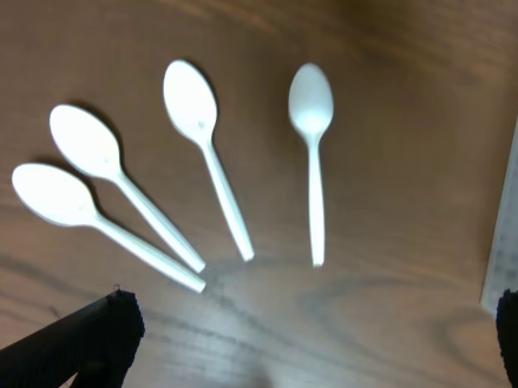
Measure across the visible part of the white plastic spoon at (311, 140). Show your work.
Physical size ≈ 16.3 cm
Endpoints: (311, 64), (311, 255)
Size in pixels = 255 - 64 = 191 px
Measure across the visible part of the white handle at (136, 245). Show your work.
Physical size ≈ 10.0 cm
Endpoints: (97, 221), (202, 288)
Size in pixels = √((202 - 97)² + (288 - 221)²) = 125 px
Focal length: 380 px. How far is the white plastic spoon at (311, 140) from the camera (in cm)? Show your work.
Distance = focal length × physical size / size in pixels = 380 × 16.3 / 191 = 32.4 cm
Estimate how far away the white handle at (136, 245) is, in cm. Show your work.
Distance = focal length × physical size / size in pixels = 380 × 10.0 / 125 = 30.4 cm
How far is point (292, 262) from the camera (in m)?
0.321
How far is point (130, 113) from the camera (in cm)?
31.5
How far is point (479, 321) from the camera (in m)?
0.333
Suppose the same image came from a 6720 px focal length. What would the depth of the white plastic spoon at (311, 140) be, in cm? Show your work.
Distance = focal length × physical size / size in pixels = 6720 × 16.3 / 191 = 573.5 cm
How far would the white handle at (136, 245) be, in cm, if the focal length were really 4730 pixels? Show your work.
Distance = focal length × physical size / size in pixels = 4730 × 10.0 / 125 = 378.4 cm
